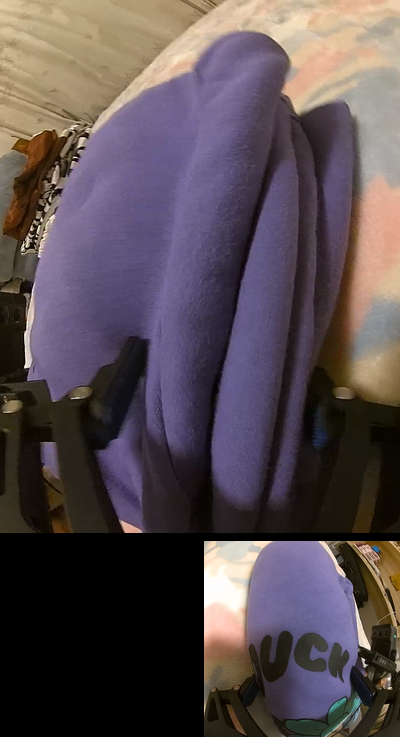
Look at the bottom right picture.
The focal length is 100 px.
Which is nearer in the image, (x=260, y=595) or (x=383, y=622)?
(x=260, y=595)

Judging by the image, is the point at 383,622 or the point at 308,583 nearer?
the point at 308,583

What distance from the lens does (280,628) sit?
3.28 inches

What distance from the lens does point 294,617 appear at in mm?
86

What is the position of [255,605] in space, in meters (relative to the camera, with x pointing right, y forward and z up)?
(-0.051, 0.092, 0.036)

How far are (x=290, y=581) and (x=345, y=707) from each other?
155 millimetres

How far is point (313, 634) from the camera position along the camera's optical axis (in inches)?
3.32

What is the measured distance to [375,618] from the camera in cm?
93.0

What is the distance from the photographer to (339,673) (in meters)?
0.086

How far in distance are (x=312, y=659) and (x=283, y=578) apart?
9.0 cm

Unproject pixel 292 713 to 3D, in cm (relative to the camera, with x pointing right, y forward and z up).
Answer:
(-1.0, 7.0, -6.9)

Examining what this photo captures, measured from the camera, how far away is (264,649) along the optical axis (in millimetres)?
82

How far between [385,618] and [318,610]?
1157 mm

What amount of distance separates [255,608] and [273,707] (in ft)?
0.336

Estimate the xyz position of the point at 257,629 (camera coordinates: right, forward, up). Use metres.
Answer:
(-0.043, 0.086, 0.009)

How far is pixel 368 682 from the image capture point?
0.227ft

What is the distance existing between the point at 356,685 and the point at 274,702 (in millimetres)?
86

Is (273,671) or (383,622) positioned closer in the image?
(273,671)

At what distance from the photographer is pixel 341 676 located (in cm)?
8.6

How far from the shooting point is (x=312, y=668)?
79 mm

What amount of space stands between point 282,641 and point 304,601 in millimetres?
43
